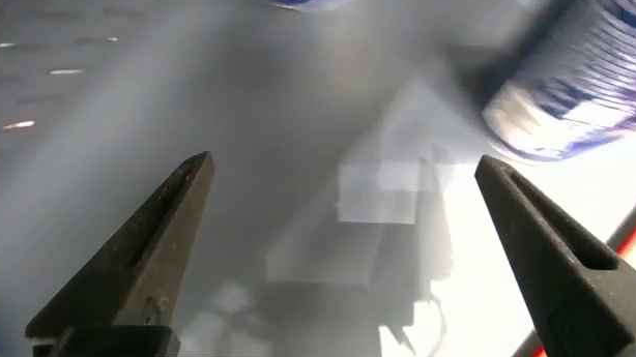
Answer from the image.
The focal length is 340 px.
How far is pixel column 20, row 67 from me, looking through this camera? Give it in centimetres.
17.7
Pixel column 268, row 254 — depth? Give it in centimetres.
17.3
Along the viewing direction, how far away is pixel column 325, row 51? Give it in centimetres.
19.4
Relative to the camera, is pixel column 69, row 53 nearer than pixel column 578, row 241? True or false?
false
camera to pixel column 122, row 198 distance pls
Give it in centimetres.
19.1
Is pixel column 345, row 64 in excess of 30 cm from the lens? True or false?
false
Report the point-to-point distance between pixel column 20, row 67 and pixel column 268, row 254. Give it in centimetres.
16.3
